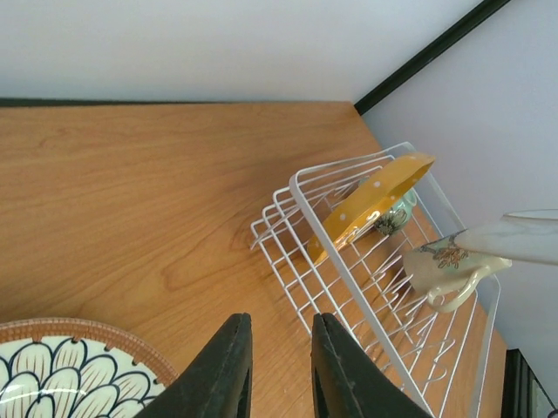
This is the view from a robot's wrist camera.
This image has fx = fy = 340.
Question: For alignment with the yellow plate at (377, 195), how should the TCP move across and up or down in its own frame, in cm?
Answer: right by 9.7 centimeters and down by 5.8 centimeters

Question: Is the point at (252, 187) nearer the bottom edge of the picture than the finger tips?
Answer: no

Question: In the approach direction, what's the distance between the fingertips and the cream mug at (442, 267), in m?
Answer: 0.320 meters

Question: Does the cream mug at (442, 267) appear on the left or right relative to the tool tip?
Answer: right

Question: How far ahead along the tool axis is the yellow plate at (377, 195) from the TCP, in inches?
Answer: 9.7 inches

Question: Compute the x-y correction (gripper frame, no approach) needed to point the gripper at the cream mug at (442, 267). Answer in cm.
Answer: right by 22.3 centimeters and down by 19.5 centimeters

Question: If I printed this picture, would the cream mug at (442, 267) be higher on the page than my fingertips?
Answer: yes

